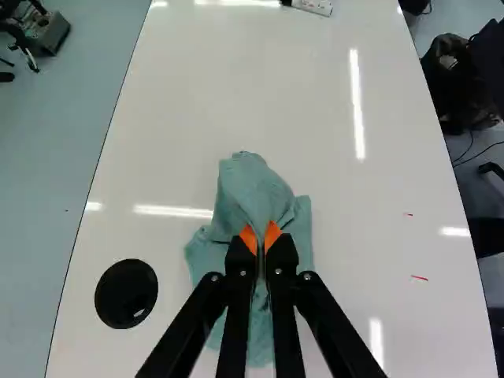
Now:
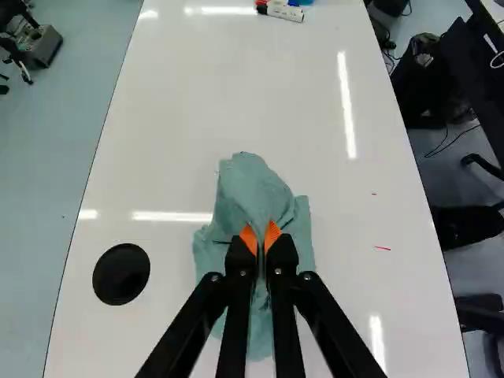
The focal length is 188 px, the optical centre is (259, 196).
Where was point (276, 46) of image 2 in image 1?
[300, 41]
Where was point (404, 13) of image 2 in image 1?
[424, 12]
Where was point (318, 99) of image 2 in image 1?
[345, 103]
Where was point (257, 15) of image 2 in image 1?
[279, 6]
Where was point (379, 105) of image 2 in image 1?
[412, 113]
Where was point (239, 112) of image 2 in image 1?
[258, 114]
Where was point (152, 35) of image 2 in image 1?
[164, 25]
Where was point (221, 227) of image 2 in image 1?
moved
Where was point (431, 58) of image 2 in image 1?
[455, 61]
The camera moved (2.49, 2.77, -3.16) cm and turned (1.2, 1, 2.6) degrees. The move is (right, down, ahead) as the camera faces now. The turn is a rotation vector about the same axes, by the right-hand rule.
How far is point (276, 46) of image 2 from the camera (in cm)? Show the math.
Match in image 1: (300, 41)
Lens distortion: small
With the camera's turn undone = (300, 41) rotated by (-1.2, -1, -2.6) degrees = (289, 46)
Disparity in x = 289 - 276 = 13 px
Pixels from centre = 289 - 259 = 30 px
Depth = (focal length * move right - pixels from centre * move ahead) / disparity = (188 * 2.49 - 30 * (-3.16)) / 13 = (468.12 - (-94.8)) / 13 = 562.92 / 13 = 43.3 cm
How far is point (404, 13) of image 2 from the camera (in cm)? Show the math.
Match in image 1: (424, 12)
Lens distortion: too large to triangulate
Estimated depth ≈ 163.2 cm
